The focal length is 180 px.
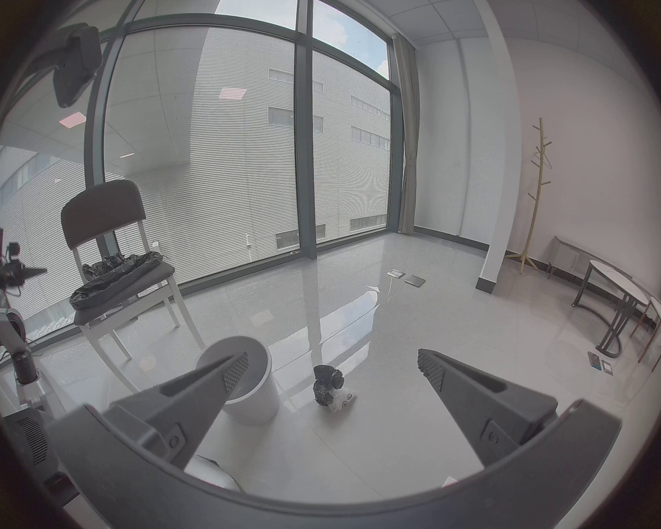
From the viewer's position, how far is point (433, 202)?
2.238 m

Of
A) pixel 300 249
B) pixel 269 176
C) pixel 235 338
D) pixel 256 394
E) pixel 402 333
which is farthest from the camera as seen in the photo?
pixel 300 249

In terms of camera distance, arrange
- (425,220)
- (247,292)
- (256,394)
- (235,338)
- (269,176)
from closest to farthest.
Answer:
(256,394), (235,338), (247,292), (269,176), (425,220)

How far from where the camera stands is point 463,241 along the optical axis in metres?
2.077

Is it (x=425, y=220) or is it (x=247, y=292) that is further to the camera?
(x=425, y=220)

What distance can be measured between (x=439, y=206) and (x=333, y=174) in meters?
1.577

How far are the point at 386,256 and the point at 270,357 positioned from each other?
149.4 centimetres

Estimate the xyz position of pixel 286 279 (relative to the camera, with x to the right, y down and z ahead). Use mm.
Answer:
(-327, 109, 1307)

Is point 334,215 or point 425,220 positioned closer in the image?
point 334,215

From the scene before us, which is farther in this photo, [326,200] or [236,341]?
[326,200]

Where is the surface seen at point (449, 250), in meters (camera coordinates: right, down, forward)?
(1.410, -0.167, 1.887)

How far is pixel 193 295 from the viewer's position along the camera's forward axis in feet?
3.527

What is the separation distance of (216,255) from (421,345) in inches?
56.92

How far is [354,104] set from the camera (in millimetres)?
1546

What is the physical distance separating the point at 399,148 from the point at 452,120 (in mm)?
834

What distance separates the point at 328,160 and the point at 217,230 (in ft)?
3.859

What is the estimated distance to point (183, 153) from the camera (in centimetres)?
85.4

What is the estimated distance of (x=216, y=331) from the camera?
0.805 m

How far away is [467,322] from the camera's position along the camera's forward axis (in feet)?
2.715

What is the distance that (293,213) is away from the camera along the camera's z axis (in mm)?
1565

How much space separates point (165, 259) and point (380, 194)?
95.70 inches

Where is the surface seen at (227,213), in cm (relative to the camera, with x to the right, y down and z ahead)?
(-76.6, -37.9, 119.2)

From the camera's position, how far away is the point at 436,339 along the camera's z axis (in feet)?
2.468
